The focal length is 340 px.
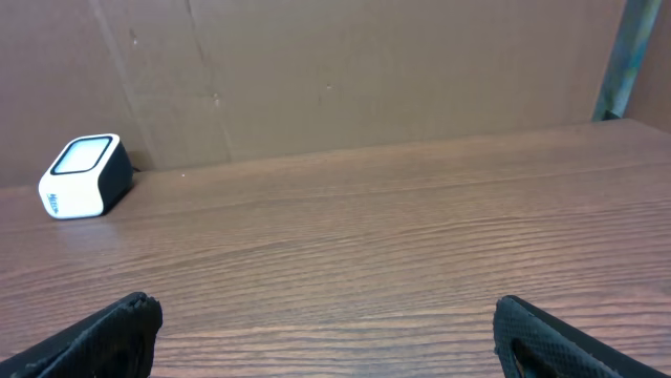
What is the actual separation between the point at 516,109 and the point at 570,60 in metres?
0.11

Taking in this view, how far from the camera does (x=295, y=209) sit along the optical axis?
18.26 inches

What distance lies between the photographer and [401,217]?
16.53 inches

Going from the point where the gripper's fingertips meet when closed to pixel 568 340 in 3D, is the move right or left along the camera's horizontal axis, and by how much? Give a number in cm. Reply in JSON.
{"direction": "right", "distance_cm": 4.8}

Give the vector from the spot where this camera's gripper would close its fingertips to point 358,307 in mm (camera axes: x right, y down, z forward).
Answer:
(23, 73, 212)

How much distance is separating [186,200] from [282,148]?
7.57 inches

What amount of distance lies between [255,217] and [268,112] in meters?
0.22

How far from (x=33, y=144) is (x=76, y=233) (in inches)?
10.77

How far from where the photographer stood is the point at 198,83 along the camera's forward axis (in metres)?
0.56

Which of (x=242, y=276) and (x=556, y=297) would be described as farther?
(x=242, y=276)

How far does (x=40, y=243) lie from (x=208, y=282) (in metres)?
0.29

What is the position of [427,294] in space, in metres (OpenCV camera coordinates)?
(0.087, 0.098, 0.310)

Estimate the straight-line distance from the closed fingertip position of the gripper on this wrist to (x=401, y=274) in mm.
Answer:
256

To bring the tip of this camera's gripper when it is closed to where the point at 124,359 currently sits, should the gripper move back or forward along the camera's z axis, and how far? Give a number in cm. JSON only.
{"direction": "back", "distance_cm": 1.8}

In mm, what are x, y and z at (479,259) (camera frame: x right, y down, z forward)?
(148, 73, 342)

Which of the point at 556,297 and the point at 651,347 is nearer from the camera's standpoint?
the point at 651,347

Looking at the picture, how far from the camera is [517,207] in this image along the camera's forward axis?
16.20 inches

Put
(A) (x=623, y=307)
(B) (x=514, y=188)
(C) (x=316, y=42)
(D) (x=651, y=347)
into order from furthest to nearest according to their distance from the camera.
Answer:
(C) (x=316, y=42), (B) (x=514, y=188), (A) (x=623, y=307), (D) (x=651, y=347)

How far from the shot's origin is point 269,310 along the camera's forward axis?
315 mm

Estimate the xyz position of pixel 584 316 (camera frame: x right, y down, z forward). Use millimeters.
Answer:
(204, 104, 272)

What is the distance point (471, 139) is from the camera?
603mm

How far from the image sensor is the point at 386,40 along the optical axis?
54.1 cm

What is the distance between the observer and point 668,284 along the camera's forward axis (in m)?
0.29

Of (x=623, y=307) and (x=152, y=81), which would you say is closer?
(x=623, y=307)

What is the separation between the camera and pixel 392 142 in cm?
62.4

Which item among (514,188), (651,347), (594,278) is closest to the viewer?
(651,347)

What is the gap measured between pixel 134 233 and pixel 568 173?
0.60 metres
